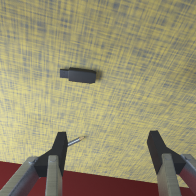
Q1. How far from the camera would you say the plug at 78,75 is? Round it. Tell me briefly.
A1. The depth is 22 centimetres.

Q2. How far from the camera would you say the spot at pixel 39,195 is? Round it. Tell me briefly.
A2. The depth is 55 centimetres.

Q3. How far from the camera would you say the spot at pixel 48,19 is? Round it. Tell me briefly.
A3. The depth is 18 centimetres.

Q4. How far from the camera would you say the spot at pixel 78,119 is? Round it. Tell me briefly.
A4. The depth is 28 centimetres.

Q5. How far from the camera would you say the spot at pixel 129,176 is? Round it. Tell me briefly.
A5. The depth is 41 centimetres.

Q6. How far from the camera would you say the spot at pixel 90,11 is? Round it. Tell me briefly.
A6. The depth is 18 centimetres.

